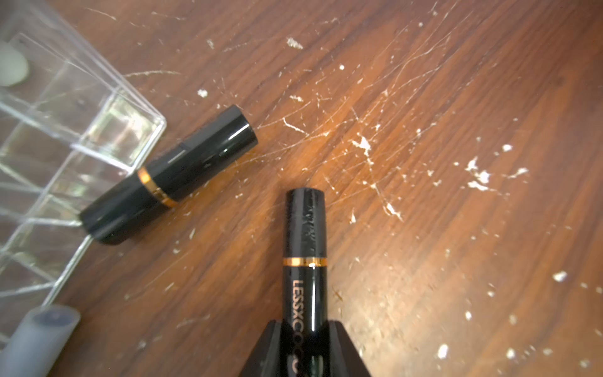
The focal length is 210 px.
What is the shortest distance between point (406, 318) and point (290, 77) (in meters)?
0.14

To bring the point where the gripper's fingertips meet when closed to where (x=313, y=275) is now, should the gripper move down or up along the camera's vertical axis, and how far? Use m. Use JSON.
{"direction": "up", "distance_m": 0.023}

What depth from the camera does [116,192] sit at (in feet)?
0.30

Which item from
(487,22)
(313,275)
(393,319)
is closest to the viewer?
(313,275)

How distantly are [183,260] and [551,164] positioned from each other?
0.715 ft

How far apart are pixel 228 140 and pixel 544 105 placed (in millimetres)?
193

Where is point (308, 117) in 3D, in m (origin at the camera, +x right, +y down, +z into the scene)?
(0.004, -0.046, 0.120)

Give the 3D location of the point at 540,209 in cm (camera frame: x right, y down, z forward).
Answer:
(14.1, 0.2, 12.5)

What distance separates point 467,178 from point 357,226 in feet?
0.23

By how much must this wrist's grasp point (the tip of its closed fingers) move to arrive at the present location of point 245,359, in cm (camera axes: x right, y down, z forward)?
(-2.7, 1.9, 0.7)

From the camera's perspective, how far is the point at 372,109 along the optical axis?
124 mm

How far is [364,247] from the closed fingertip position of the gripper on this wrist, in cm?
4.8

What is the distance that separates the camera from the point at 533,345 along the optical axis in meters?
0.12

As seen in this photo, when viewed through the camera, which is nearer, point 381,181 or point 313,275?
point 313,275

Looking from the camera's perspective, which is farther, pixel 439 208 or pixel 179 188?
pixel 439 208

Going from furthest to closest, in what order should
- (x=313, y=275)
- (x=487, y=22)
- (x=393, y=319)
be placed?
(x=487, y=22)
(x=393, y=319)
(x=313, y=275)

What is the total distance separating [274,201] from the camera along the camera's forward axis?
0.370 ft

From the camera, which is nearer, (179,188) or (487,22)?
(179,188)

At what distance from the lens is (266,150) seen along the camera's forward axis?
0.380 ft

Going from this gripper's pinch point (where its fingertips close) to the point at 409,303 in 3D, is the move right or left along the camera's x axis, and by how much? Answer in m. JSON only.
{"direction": "right", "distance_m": 0.057}

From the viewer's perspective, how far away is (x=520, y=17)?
14.0cm

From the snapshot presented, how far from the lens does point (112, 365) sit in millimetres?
98

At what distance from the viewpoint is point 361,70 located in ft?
0.41

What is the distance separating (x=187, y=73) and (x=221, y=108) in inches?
1.06

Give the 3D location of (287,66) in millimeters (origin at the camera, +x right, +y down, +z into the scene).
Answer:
(-8, -76, 123)

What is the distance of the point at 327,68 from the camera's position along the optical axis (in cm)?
12.5
